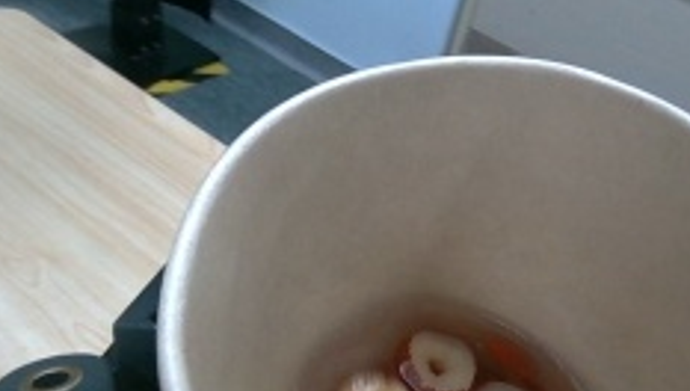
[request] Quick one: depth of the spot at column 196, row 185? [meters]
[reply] 0.500 m from the camera.
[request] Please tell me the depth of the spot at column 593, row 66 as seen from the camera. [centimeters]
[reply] The camera is 136.2 cm from the spot at column 593, row 66.
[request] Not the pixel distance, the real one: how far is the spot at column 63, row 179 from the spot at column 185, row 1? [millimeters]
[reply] About 1264 mm apart.
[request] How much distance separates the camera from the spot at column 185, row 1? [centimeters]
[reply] Roughly 164.2 cm from the viewpoint.
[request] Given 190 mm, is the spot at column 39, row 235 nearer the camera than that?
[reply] No
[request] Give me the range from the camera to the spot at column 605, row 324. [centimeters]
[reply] That's 11.2 cm.
